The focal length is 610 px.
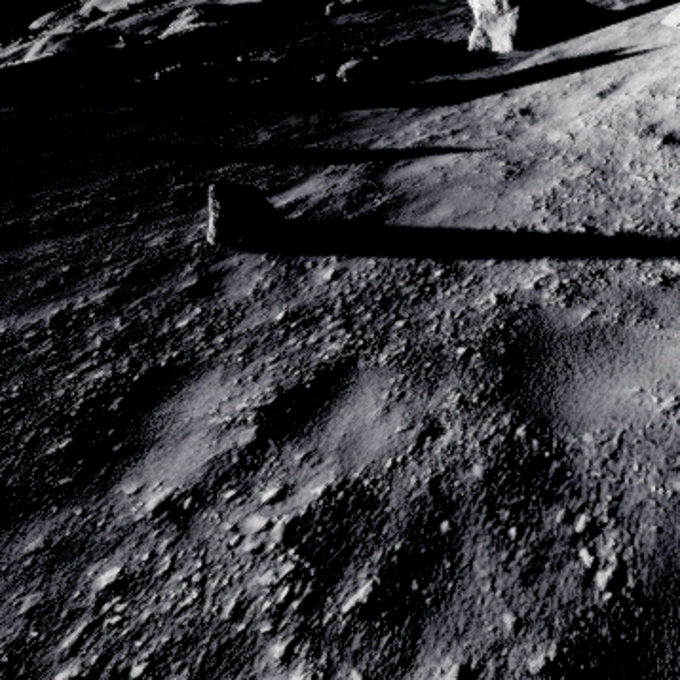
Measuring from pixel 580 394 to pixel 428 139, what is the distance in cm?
540

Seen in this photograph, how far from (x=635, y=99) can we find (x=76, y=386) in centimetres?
578

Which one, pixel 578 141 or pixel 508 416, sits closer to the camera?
pixel 508 416

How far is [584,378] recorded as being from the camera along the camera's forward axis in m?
2.86

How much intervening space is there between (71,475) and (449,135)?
5.82 m

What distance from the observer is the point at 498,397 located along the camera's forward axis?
293cm

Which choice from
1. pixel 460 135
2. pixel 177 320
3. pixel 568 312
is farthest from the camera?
pixel 460 135

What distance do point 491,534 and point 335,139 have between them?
7155 mm

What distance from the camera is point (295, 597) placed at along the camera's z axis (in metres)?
2.38

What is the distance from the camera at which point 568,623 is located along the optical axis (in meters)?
1.99

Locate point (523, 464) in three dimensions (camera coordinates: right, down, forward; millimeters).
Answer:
(762, 492, 2555)

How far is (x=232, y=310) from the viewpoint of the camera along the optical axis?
4.43m

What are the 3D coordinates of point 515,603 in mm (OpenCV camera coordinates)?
(582, 830, 2101)

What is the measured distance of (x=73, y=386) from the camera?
400 centimetres

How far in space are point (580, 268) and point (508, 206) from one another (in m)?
1.32

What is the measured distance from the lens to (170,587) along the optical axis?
2569 mm

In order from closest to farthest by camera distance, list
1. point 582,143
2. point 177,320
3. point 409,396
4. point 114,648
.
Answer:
point 114,648 < point 409,396 < point 177,320 < point 582,143

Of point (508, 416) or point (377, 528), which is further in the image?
point (508, 416)

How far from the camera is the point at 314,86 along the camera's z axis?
42.0 ft

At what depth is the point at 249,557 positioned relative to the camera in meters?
2.58

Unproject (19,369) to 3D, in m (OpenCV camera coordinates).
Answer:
(-2.06, 0.14, 4.30)

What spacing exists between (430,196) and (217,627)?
13.3ft

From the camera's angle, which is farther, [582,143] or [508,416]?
[582,143]
